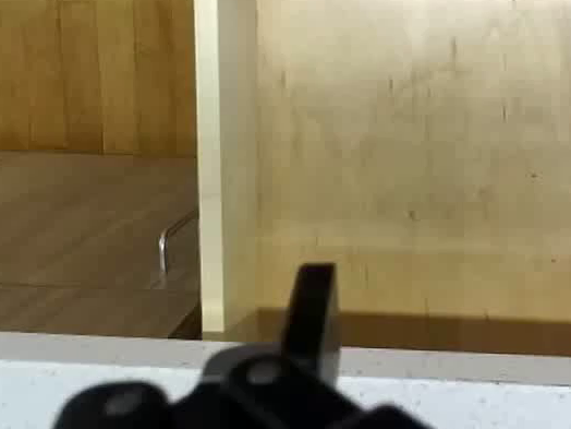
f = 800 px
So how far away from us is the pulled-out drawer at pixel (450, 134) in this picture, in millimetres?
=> 504
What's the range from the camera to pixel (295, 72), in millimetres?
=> 516
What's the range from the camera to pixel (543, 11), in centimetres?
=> 47.6
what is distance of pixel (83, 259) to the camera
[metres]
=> 0.704
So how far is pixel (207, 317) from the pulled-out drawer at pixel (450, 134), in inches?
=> 7.5
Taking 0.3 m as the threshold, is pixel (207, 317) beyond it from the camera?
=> yep
